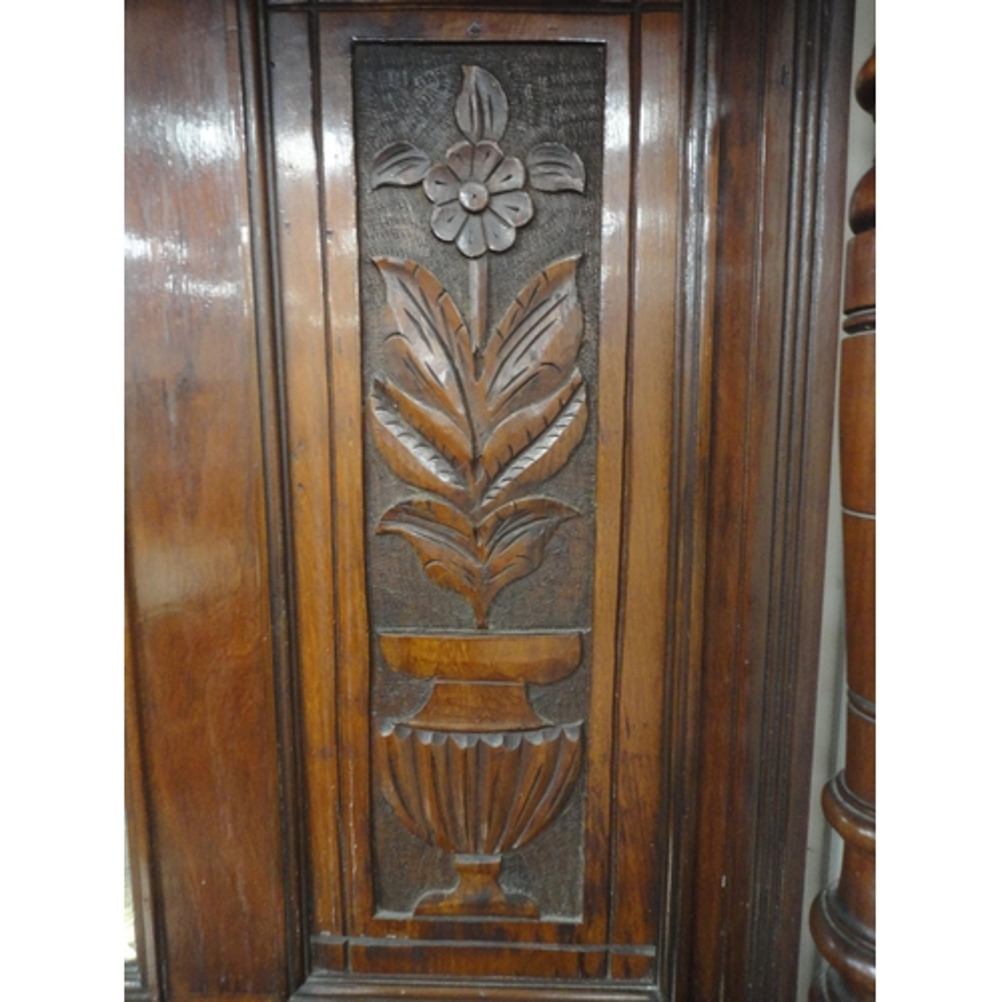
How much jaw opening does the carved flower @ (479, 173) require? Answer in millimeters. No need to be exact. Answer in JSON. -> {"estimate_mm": 87}
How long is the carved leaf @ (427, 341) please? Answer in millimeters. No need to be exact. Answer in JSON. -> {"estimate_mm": 80}
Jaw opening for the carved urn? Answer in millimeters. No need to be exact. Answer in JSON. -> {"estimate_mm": 90}
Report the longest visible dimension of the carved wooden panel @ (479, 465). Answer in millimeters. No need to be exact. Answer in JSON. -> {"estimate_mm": 368}
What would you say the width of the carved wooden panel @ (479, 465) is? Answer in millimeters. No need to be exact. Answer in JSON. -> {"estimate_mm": 95}
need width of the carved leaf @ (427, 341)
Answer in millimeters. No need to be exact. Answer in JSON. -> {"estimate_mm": 36}
